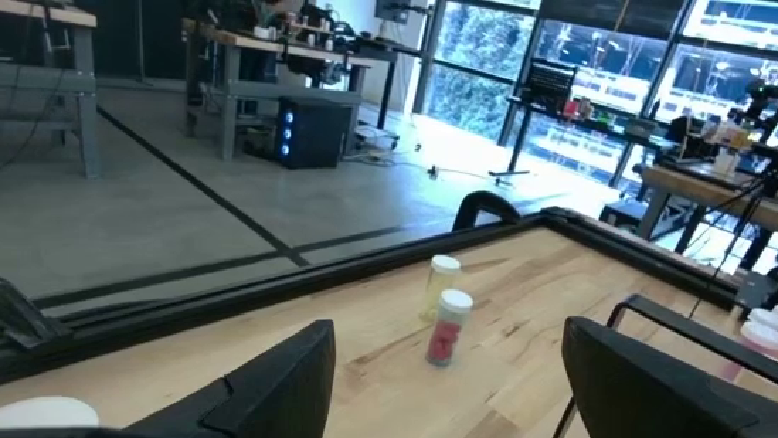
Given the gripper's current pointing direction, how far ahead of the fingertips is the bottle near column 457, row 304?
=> 23.7 centimetres ahead.
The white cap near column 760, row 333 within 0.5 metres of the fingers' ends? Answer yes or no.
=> Yes.
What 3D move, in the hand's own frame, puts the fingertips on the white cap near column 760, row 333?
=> The gripper should go 27.3 centimetres right, 12.5 centimetres down and 22.7 centimetres forward.
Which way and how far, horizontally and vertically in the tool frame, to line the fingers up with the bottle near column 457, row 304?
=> In the gripper frame, pointing the fingers straight at the bottle near column 457, row 304 calls for a shift of 2.9 centimetres right and 10.4 centimetres down.
